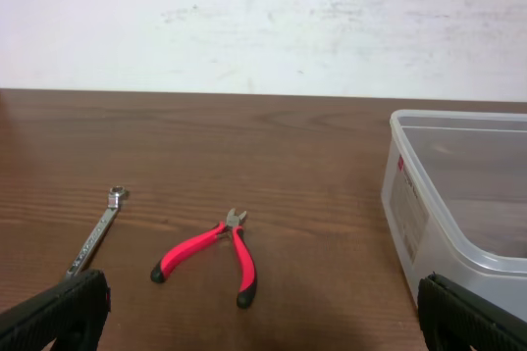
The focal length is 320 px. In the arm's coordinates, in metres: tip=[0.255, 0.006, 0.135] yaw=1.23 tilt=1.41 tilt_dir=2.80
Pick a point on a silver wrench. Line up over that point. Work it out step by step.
Silver wrench: pixel (119, 194)
Going straight down, the gripper lands: below the picture
Error right in the picture ≈ -0.155 m
Error up in the picture ≈ 0.209 m
Picture right, in the arm's axes = (cos(yaw), sin(yaw)) = (cos(1.23), sin(1.23)) = (0.334, 0.942)
Picture up, in the arm's axes = (-sin(yaw), cos(yaw)) = (-0.942, 0.334)
Move = error right × picture right + error up × picture up = -0.155 × (0.334, 0.942) + 0.209 × (-0.942, 0.334) = (-0.249, -0.076) m
Goal = tip + move = (0.255, 0.006) + (-0.249, -0.076) = (0.006, -0.070) m
Distance to move = √((-0.249)² + (-0.076)²) = 0.260 m
Already lined up (within 0.02 m)? 0.260 ≥ 0.02, so no
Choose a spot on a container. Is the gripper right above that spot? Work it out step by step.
Container: pixel (479, 190)
Going straight down, the gripper lands: below the picture
Error right in the picture ≈ 0.237 m
Error up in the picture ≈ 0.217 m
Picture right, in the arm's axes = (cos(yaw), sin(yaw)) = (cos(1.23), sin(1.23)) = (0.334, 0.942)
Picture up, in the arm's axes = (-sin(yaw), cos(yaw)) = (-0.942, 0.334)
Move = error right × picture right + error up × picture up = 0.237 × (0.334, 0.942) + 0.217 × (-0.942, 0.334) = (-0.125, 0.296) m
Goal = tip + move = (0.255, 0.006) + (-0.125, 0.296) = (0.130, 0.302) m
Distance to move = √((-0.125)² + 0.296²) = 0.321 m
Lined up (within 0.02 m)? 0.321 ≥ 0.02, so no
